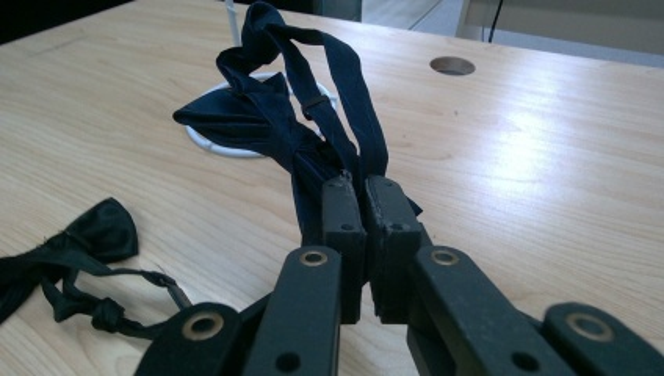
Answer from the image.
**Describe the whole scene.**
A black two-fingered gripper is holding a dark blue bow tie by its fabric above a light wood-grain table. A black bow tie lies on the table to the left, and a white ring-shaped object is partly hidden behind the blue one. There is a round hole in the tabletop toward the back.

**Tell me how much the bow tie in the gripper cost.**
The photo can't show its price.

**Need to know if pixel (445, 185) is further from the camera than pixel (279, 38). (Y/N)**
Y

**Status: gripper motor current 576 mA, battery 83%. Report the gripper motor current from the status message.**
576 mA

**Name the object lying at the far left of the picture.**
A black bow tie.

**From this vantage point, how far off is the strap at (353, 101) in millimeters? Leave out the unit.**
116

